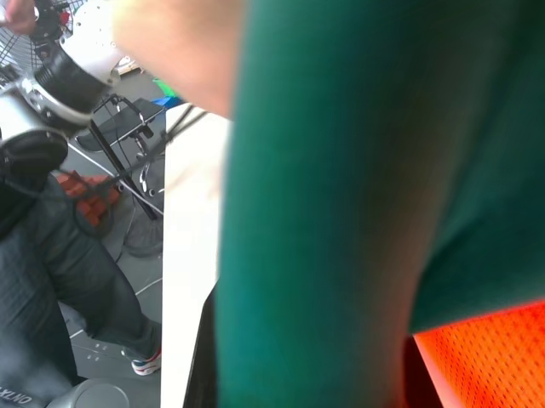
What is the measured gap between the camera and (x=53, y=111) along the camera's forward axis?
0.28m

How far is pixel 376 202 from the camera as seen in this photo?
5.9 cm

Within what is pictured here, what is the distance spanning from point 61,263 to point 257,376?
0.72 m

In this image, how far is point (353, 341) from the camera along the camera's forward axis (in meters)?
0.06

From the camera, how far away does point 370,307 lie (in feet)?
0.20

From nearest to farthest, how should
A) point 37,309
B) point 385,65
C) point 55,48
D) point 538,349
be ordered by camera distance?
point 385,65, point 538,349, point 55,48, point 37,309

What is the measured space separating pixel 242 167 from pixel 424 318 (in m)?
0.05

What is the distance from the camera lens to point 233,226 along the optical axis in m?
0.06

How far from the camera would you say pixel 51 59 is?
0.27 metres

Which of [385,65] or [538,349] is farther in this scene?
[538,349]

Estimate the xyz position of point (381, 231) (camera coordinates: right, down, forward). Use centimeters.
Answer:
(2.0, 0.5, 6.0)

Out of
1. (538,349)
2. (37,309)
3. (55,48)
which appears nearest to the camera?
(538,349)

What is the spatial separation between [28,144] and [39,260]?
16.26 inches

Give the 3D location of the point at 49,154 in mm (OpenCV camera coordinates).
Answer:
(-190, -43, 289)

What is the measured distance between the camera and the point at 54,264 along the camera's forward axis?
63.4 centimetres

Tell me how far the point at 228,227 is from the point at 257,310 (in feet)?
0.05

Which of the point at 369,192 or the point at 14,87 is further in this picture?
the point at 14,87

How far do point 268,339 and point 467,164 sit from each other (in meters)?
0.05

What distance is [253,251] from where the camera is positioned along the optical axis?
0.06 m

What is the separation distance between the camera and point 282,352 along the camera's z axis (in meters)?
0.06

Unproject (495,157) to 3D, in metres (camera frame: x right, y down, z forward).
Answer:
(0.043, -0.009, 0.062)

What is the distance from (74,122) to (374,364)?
1.023 feet

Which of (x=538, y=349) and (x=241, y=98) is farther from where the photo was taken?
(x=538, y=349)
